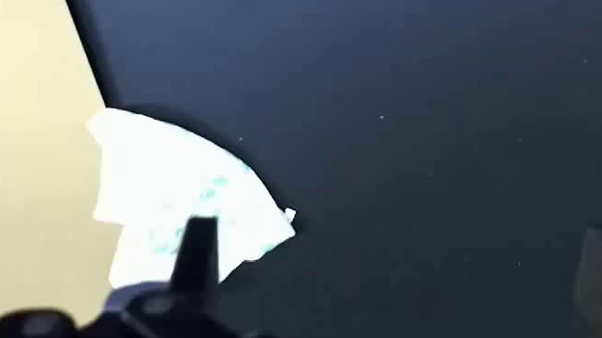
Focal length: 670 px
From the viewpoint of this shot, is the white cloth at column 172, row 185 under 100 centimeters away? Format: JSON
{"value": true}
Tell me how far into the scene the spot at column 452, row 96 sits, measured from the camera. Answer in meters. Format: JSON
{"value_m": 0.498}
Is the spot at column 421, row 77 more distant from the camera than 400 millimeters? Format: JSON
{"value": true}
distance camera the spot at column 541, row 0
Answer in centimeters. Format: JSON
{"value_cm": 45.3}
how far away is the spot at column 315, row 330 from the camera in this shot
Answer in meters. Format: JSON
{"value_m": 0.630}
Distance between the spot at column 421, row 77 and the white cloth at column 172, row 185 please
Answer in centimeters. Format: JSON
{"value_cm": 23.0}
